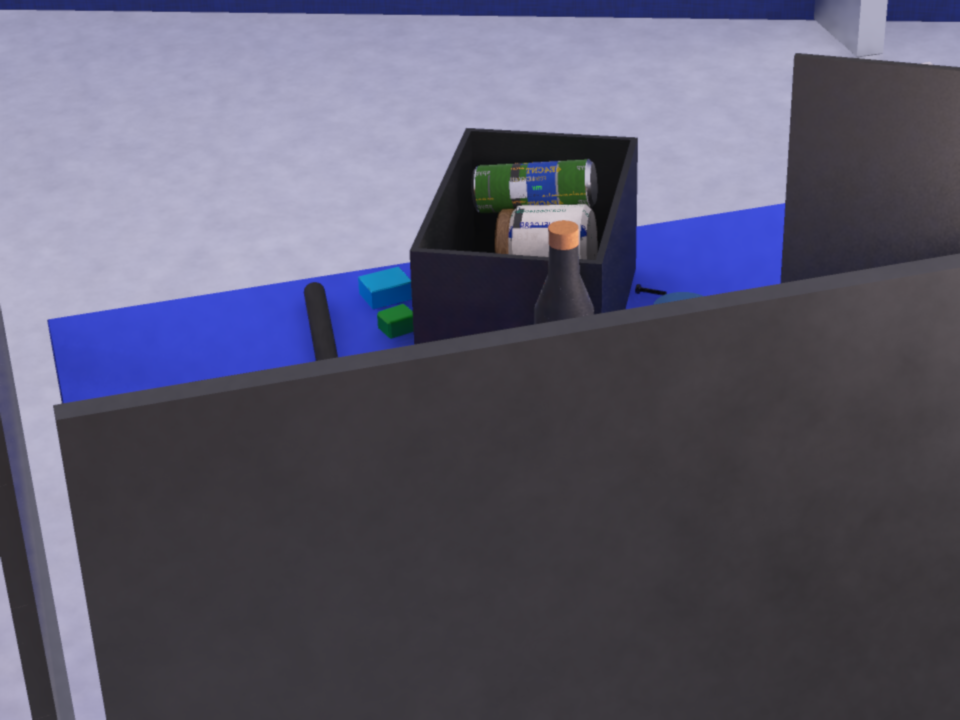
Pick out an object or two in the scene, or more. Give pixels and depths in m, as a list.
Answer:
- block (385,288): 2.259 m
- plug (395,321): 2.200 m

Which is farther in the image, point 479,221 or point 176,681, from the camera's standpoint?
point 479,221

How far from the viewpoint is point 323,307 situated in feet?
7.305

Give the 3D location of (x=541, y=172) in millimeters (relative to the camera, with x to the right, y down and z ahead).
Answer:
(68, -207, 2172)

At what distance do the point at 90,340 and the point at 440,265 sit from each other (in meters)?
0.451

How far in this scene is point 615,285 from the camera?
6.989 ft

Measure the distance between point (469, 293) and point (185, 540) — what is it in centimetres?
67.3

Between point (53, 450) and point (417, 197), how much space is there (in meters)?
1.104

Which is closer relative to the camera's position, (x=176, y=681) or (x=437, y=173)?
(x=176, y=681)

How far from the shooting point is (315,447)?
4.665 ft

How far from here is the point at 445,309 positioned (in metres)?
2.058

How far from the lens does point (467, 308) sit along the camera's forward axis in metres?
2.052

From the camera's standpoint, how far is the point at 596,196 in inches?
86.46

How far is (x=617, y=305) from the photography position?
7.103 feet

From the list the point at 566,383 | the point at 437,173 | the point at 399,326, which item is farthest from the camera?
the point at 437,173

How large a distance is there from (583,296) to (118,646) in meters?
0.679

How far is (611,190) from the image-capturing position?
2277 mm

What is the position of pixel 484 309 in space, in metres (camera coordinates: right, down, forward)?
(0.005, -0.053, 2.049)
